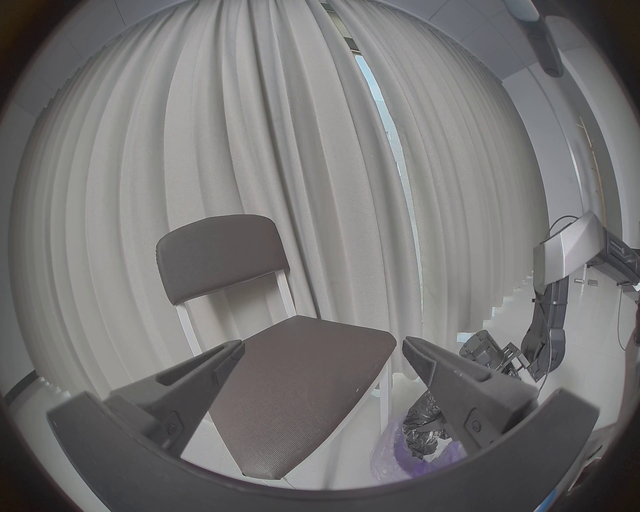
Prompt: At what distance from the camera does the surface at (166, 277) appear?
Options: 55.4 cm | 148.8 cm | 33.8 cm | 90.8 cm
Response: 33.8 cm

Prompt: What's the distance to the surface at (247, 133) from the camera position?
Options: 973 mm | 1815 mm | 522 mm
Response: 522 mm

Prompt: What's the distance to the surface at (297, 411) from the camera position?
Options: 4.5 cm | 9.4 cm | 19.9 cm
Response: 19.9 cm

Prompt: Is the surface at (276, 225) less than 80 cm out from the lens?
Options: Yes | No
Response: Yes

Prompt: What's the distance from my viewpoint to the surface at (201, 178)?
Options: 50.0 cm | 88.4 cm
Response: 50.0 cm

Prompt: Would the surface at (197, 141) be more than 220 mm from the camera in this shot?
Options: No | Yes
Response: Yes

